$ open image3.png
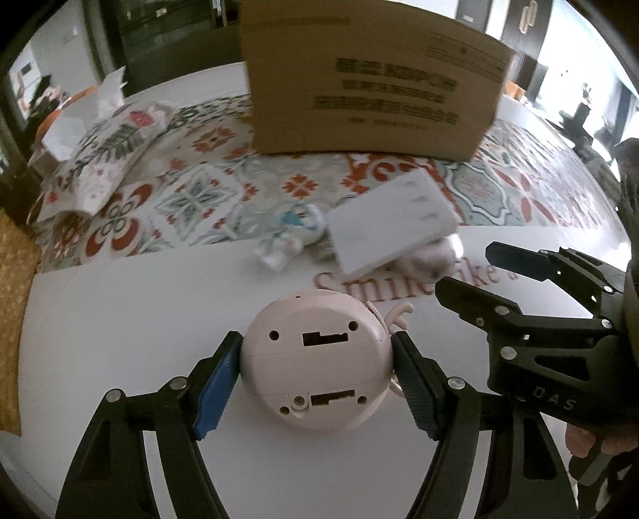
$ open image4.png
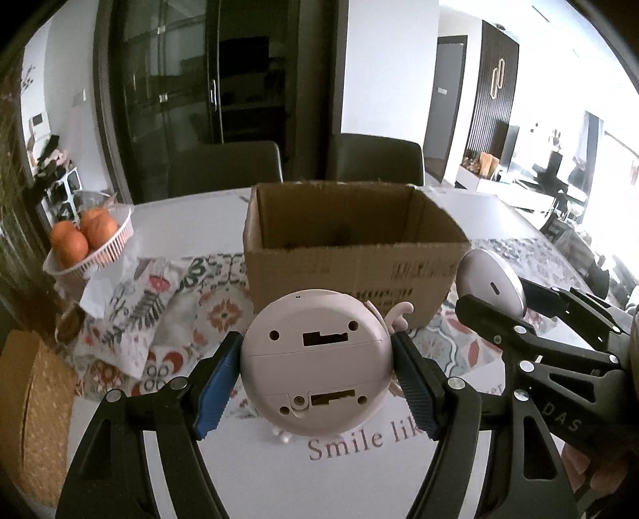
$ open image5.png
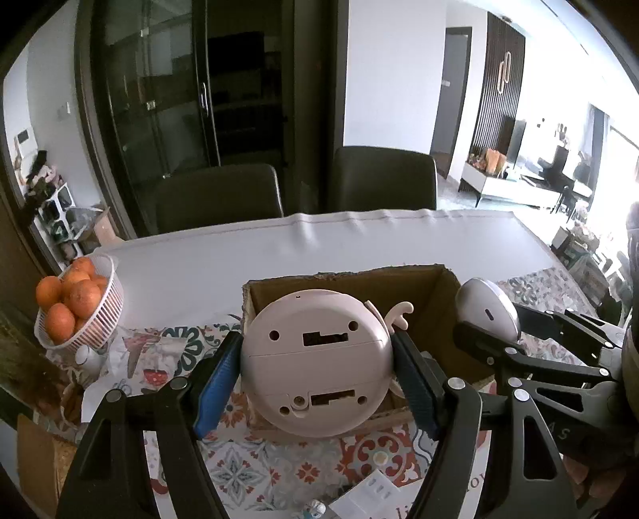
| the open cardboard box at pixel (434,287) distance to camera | 29 cm |
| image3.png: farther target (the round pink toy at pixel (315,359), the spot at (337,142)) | the spot at (337,142) |
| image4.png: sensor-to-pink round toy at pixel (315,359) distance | 10 cm |
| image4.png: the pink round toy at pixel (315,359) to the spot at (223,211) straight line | 54 cm |
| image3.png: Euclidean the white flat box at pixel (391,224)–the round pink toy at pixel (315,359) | 9 cm |
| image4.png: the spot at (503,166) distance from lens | 228 cm |
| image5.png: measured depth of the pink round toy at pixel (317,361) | 10 cm |
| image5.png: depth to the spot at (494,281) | 45 cm |
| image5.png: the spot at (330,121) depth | 120 cm |
